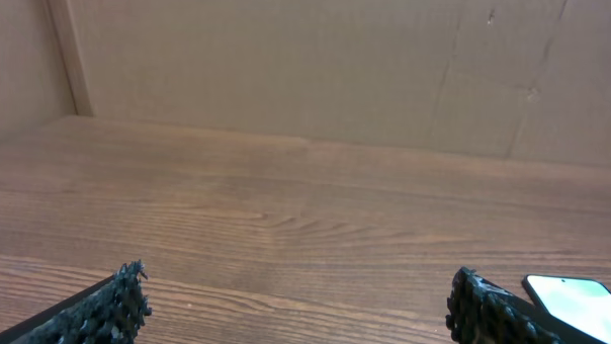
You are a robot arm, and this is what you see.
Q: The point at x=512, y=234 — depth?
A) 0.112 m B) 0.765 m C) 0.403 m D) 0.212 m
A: C
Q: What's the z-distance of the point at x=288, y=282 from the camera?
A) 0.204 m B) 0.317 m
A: B
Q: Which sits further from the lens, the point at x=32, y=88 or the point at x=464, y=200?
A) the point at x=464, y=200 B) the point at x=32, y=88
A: B
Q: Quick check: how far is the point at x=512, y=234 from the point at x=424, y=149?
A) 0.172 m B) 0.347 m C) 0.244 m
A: C
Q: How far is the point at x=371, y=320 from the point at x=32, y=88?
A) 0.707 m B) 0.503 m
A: A
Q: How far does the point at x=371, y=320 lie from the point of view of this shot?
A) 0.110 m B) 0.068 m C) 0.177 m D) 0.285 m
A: D
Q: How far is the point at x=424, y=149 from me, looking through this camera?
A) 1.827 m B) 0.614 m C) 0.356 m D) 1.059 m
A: B
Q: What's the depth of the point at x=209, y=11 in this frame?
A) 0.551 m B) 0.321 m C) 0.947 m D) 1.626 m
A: A
